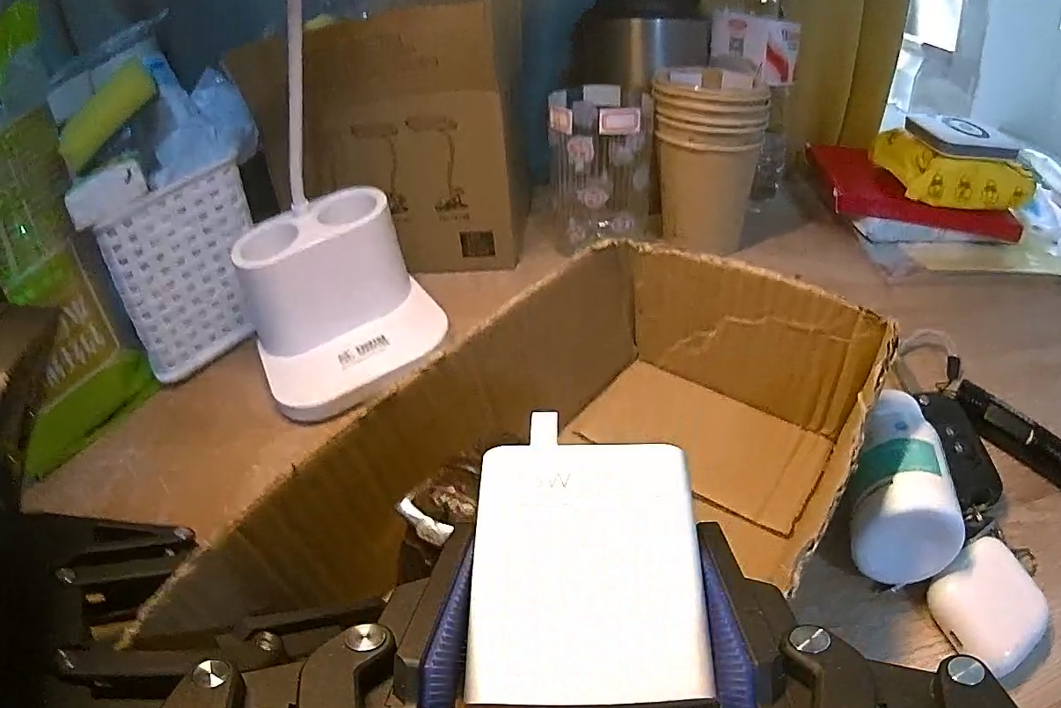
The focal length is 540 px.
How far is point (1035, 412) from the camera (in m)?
0.231
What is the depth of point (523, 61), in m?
0.335
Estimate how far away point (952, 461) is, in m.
0.198
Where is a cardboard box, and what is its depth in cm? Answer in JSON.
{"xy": [735, 336], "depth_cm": 22.3}
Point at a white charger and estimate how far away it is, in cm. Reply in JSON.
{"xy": [589, 574], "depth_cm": 9.6}
